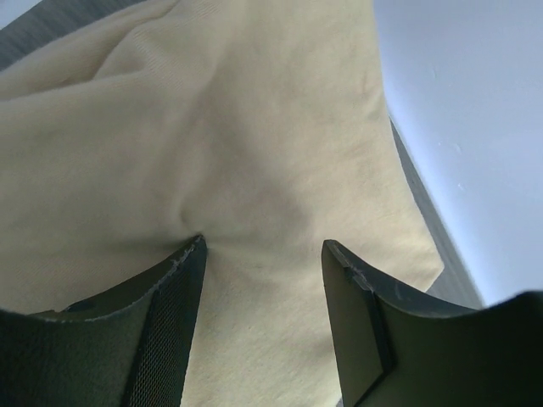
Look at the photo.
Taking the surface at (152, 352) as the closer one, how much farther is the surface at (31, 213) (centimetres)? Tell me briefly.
Just about 4 centimetres.
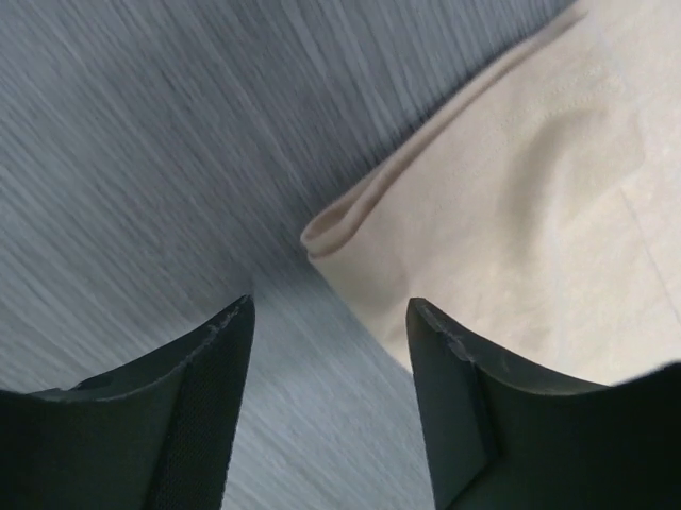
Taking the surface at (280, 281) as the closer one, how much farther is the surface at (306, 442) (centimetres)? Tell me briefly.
Just about 3 centimetres.
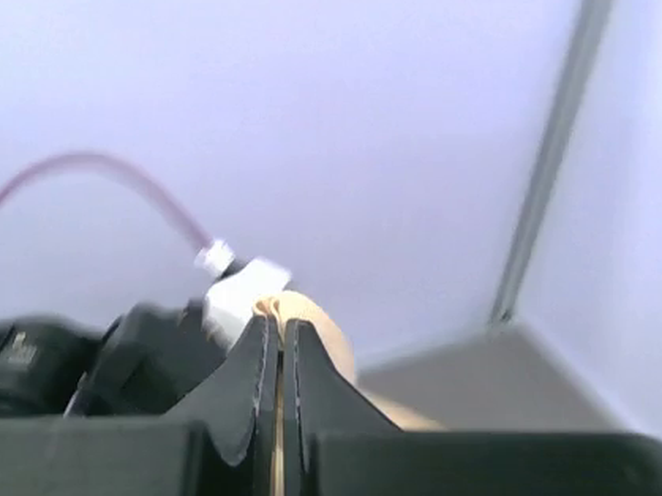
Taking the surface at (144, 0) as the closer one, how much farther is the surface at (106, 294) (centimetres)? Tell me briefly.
Just about 16 centimetres.
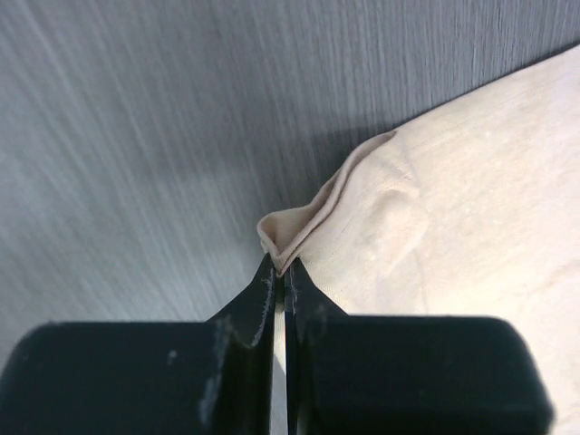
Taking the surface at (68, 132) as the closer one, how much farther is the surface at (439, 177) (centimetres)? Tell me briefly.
Just about 7 centimetres.
